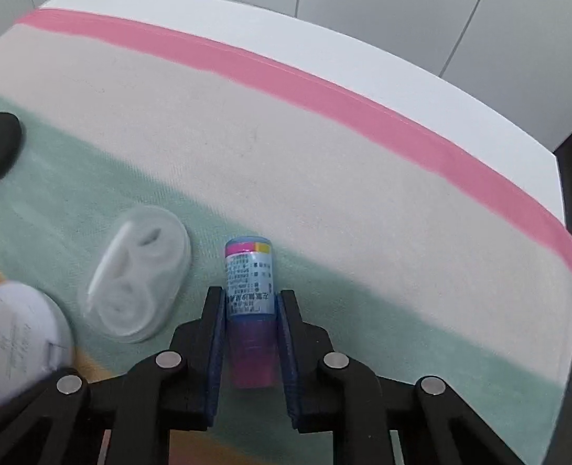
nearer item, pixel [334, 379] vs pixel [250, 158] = pixel [334, 379]
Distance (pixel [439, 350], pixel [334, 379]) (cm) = 8.4
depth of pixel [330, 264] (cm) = 14.2
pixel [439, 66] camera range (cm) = 75.7
